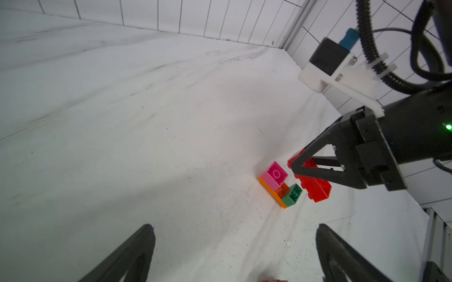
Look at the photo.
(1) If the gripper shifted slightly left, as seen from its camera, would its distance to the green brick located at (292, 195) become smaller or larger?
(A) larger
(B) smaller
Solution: (A)
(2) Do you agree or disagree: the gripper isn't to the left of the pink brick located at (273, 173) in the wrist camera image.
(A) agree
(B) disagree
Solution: (B)
